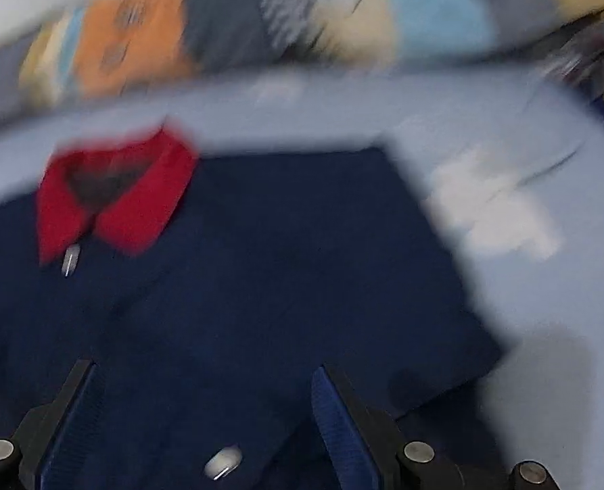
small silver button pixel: (224, 463)
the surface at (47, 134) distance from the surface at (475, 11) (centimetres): 63
